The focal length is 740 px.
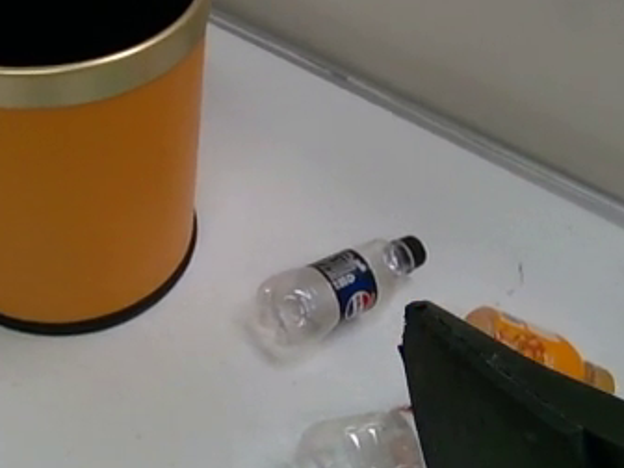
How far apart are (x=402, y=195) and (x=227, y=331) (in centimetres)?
23.7

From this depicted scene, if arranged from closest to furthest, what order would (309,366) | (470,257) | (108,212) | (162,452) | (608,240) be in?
(108,212) < (162,452) < (309,366) < (470,257) < (608,240)

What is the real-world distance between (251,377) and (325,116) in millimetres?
326

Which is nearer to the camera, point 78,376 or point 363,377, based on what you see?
point 78,376

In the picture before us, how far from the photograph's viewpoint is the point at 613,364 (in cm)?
65.6

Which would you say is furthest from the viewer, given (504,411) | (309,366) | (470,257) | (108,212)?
(470,257)

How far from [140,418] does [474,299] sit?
12.24 inches

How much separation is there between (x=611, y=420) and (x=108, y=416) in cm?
49.8

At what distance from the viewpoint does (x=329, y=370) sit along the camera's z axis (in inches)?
23.63

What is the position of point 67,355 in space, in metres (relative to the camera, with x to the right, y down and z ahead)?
(-0.193, 0.097, 0.562)

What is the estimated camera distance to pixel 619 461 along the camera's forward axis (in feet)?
0.248

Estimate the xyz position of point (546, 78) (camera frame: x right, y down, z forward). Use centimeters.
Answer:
(23.3, -15.6, 76.9)

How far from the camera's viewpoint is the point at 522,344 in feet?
1.845

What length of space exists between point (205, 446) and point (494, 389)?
1.536 ft

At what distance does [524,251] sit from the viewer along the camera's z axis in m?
0.721

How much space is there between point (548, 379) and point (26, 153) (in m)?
0.383

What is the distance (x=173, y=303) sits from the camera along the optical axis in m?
0.612

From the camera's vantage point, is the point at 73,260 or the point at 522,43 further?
the point at 522,43

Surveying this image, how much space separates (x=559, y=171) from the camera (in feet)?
2.675

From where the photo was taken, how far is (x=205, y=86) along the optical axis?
79.2 centimetres

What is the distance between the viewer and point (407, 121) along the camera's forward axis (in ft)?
2.680

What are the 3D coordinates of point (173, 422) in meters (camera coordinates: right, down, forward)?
(-0.105, 0.142, 0.546)

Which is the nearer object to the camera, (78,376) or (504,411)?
(504,411)
